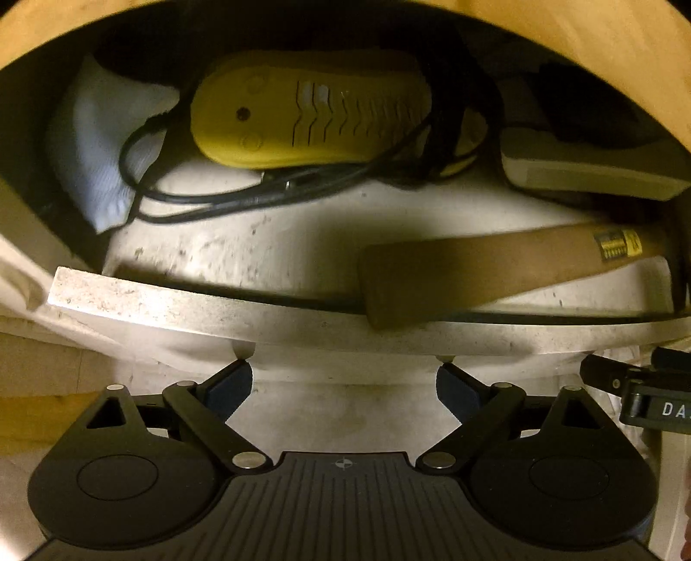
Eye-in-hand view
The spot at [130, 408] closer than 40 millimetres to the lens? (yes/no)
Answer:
No
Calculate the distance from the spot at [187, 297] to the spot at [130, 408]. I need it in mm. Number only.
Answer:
45
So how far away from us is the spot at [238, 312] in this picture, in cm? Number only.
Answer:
10.7
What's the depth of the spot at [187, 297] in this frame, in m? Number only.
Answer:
0.104
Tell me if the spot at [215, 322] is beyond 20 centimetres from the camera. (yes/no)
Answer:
No
